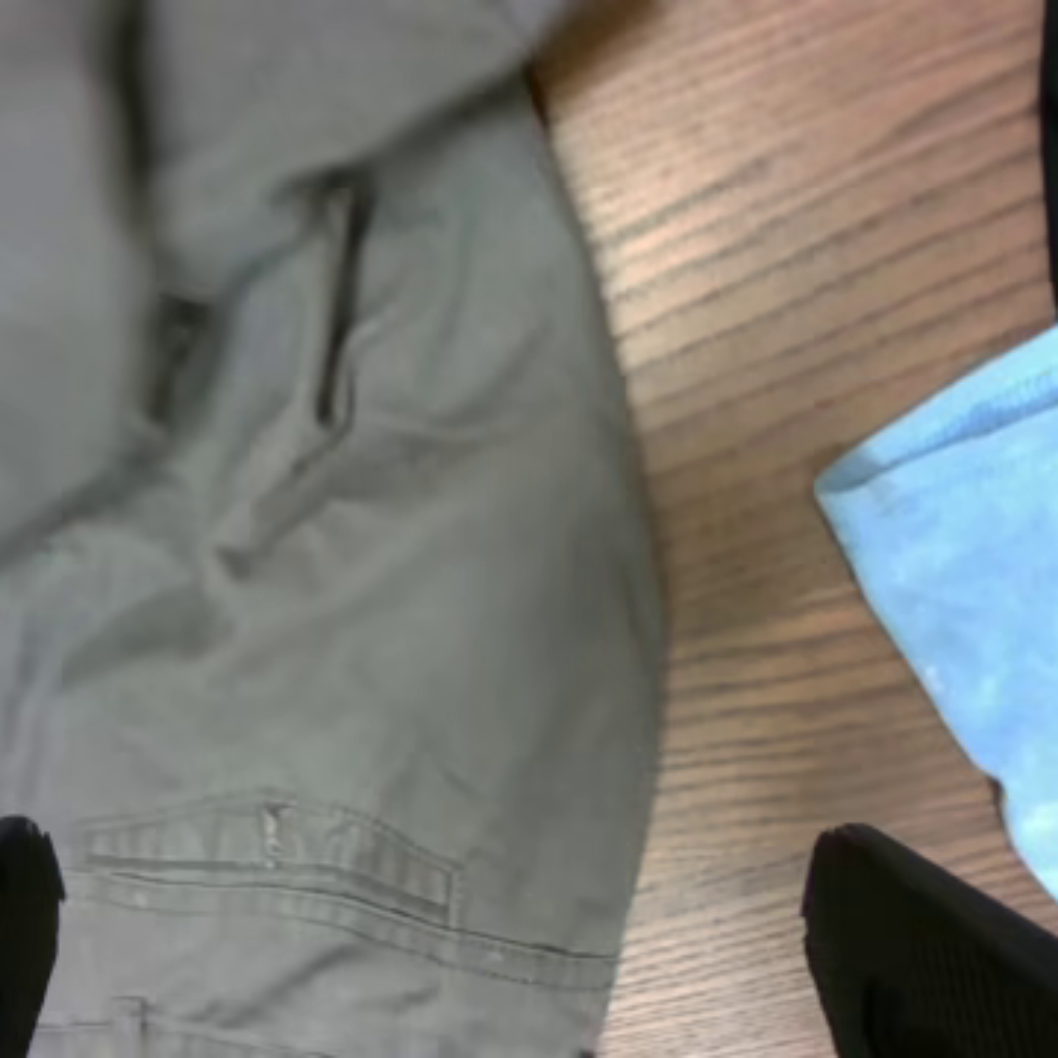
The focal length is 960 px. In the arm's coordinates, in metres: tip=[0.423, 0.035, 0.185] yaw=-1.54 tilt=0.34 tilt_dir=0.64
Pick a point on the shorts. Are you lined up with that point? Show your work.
Shorts: pixel (86, 504)
Spot straight below the gripper: (565, 549)
Offset right in the image ≈ -0.162 m
Offset up in the image ≈ 0.008 m
Image right, in the arm's axes = (cos(yaw), sin(yaw)) = (cos(-1.54), sin(-1.54)) = (0.031, -1.000)
Image up, in the arm's axes = (-sin(yaw), cos(yaw)) = (1.000, 0.031)
Move = offset right × image right + offset up × image up = -0.162 × (0.031, -1.000) + 0.008 × (1.000, 0.031) = (0.003, 0.162) m
New position = tip + move = (0.423, 0.035) + (0.003, 0.162) = (0.426, 0.197) m
Distance to move = √(0.003² + 0.162²) = 0.162 m
Lined up (within 0.02 m)? 0.162 ≥ 0.02, so no
